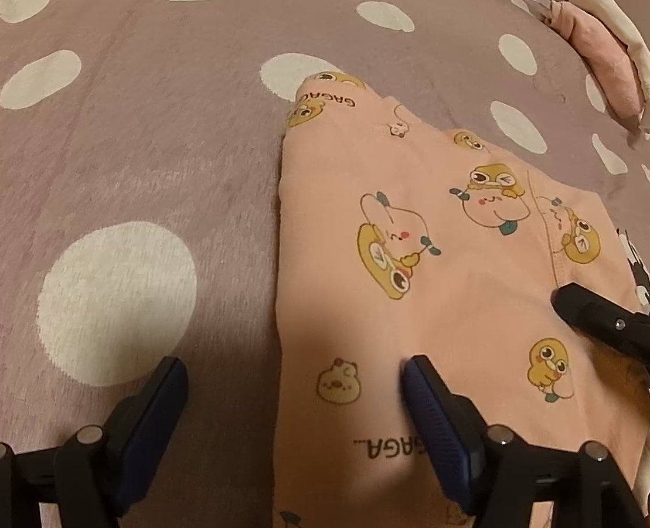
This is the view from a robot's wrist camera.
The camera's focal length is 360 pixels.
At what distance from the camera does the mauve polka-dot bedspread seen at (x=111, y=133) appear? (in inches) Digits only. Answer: 6.2
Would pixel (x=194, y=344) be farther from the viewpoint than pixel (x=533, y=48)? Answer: no
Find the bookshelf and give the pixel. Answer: not in view
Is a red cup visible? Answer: no
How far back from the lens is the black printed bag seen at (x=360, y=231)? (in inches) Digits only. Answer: not in frame
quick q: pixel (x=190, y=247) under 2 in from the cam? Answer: no
